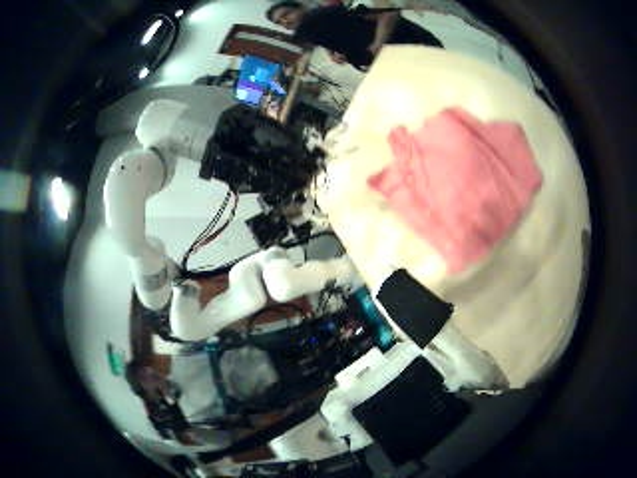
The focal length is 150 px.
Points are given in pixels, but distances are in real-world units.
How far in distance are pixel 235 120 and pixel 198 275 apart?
0.423m

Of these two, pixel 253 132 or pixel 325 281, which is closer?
pixel 253 132

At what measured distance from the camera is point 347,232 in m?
0.519

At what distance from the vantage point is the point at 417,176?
0.839 ft

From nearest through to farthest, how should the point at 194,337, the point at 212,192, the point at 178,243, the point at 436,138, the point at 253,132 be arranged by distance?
the point at 253,132
the point at 436,138
the point at 194,337
the point at 178,243
the point at 212,192

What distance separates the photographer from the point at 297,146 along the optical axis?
0.190 meters

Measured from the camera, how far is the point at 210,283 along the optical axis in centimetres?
137.8

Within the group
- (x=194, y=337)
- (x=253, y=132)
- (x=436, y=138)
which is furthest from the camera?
(x=194, y=337)

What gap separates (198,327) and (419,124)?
0.758 meters

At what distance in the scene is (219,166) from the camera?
0.154 meters

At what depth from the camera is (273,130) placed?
0.174m

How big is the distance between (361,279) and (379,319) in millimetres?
152

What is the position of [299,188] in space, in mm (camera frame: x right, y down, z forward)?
(-21, -71, 222)

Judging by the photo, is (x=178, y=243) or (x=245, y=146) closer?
(x=245, y=146)

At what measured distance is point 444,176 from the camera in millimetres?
220

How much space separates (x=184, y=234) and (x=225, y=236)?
614 millimetres

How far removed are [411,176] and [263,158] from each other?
0.941ft

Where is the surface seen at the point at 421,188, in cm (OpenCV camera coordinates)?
(21.6, -9.4, 25.3)

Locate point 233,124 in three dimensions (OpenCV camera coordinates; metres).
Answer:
(-0.094, -0.131, 0.138)

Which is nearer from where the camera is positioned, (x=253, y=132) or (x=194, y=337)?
(x=253, y=132)

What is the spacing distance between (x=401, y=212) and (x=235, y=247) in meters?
1.851

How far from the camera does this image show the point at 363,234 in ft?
1.502

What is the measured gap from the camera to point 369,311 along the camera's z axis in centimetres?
47.9
